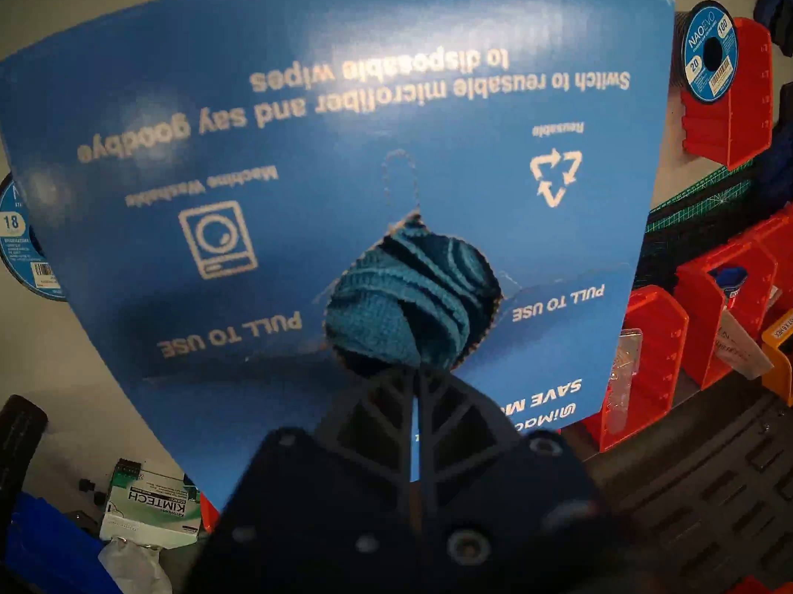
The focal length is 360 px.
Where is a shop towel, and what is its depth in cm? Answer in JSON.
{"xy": [399, 302], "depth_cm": 10.3}
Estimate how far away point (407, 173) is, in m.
0.089
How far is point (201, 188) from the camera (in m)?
0.075
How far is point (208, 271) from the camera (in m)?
0.084
